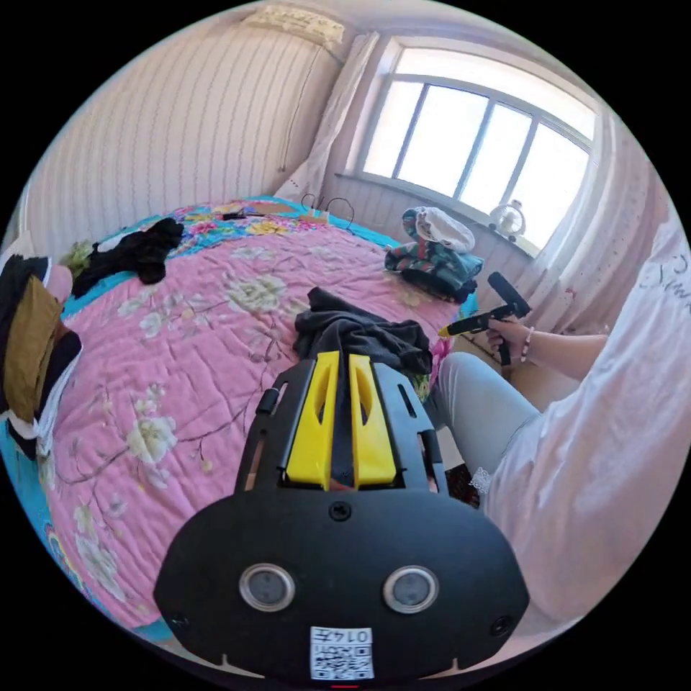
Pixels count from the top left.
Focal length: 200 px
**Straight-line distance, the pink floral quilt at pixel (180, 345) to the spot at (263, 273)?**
About 37.1 cm apart.

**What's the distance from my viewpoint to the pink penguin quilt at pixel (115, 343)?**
I can't spot any pink penguin quilt.

